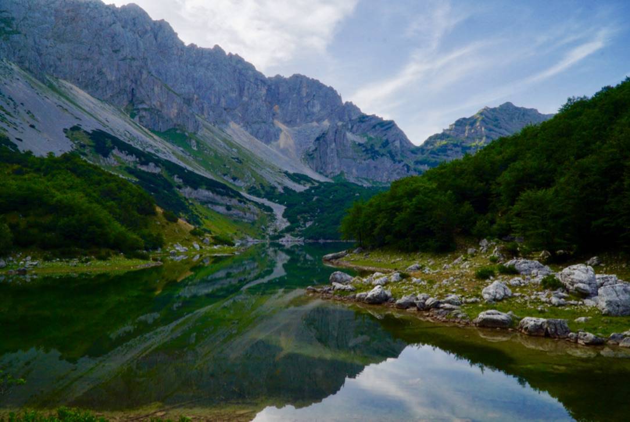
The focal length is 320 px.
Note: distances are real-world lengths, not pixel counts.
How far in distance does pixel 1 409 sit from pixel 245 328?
50.0 ft

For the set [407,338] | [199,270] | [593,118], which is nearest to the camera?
[407,338]

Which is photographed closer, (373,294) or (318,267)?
(373,294)

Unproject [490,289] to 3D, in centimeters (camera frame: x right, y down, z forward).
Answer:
(1464, 653, 2700)

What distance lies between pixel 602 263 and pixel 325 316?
2409 cm

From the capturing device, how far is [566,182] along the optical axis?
33.7 m

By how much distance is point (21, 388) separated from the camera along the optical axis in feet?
47.3

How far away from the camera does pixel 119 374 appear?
16.5m

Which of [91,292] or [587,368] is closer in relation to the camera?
[587,368]

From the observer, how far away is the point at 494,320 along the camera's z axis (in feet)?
74.2

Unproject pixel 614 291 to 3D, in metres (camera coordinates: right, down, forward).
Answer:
(19.58, 5.29, 21.23)

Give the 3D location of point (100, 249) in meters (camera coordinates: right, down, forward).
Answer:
(-45.03, 8.04, 68.00)

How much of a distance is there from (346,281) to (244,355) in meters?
24.0

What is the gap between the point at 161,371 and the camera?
16891 mm

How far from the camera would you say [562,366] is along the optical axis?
1593 cm

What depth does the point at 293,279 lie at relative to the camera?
54000 millimetres

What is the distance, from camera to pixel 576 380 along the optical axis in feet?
47.0

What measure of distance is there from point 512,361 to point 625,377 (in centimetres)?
436

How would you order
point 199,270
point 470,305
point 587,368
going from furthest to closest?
point 199,270 → point 470,305 → point 587,368

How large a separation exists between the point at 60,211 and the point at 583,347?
83325mm

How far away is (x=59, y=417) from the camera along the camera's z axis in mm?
11734

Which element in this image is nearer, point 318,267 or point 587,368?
point 587,368

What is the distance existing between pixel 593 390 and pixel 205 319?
26.5 m
